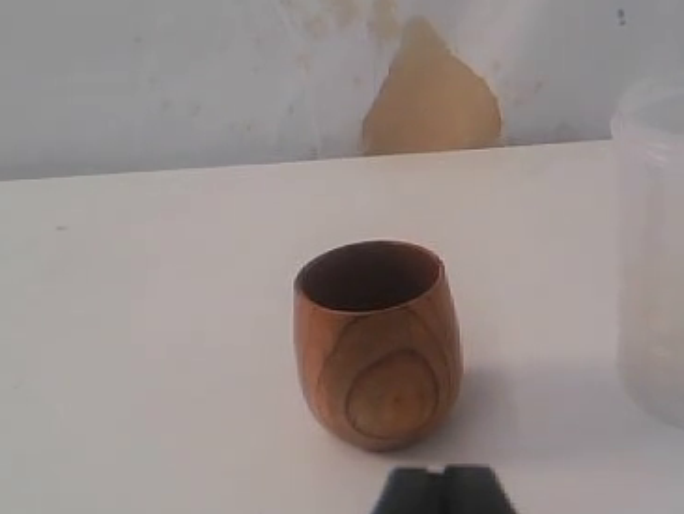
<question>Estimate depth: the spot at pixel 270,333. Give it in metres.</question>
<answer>Roughly 0.530 m</answer>
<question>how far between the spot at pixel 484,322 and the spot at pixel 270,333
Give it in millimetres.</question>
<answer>Roughly 123 mm</answer>
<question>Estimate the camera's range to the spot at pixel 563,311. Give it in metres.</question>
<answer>Roughly 0.514 m</answer>
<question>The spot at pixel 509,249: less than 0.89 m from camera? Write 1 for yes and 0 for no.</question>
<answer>1</answer>
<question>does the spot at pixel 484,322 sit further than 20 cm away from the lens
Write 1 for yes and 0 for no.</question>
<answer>1</answer>
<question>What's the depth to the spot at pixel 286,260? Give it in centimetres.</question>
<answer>Roughly 61.4 cm</answer>
